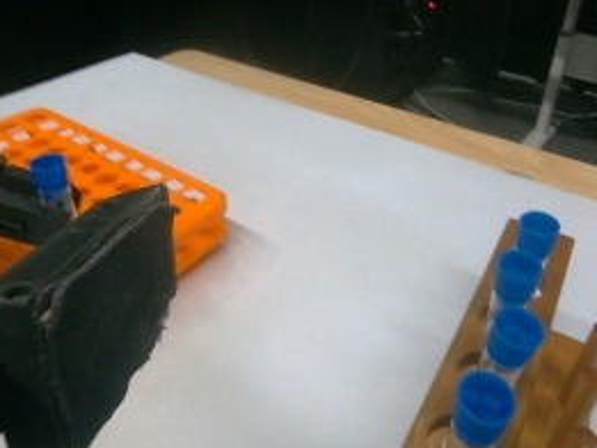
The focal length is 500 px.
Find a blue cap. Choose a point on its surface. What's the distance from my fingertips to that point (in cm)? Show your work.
Where the fingertips would meet: pixel (388, 209), depth ≈ 11.2 cm
Blue cap: pixel (483, 414), depth ≈ 14.4 cm
Ahead = object depth - fingertip depth = 14.4 - 11.2 = 3.2 cm
Right of the fingertips ≈ 3.0 cm
Down from the fingertips ≈ 6.2 cm
Straight-line distance = sqrt(ahead^2 + right^2 + down^2) = sqrt(3.2^2 + 3.0^2 + 6.2^2) = 7.6 cm
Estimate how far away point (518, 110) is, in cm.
199.6
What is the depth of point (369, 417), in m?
0.264
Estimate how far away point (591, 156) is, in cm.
171.3
